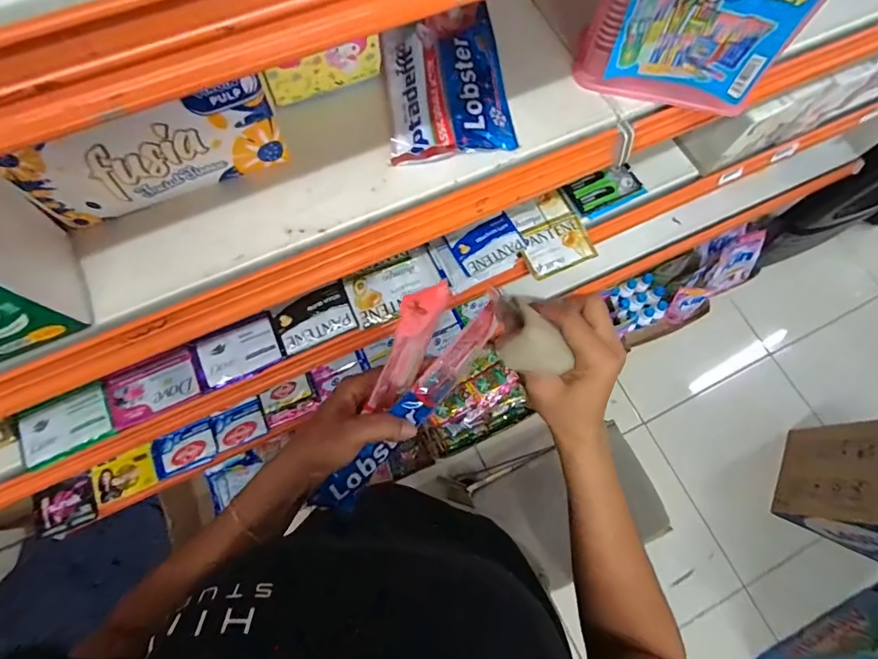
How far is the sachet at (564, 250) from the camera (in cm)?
57.6
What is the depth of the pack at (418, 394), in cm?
34.7
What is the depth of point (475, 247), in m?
0.56
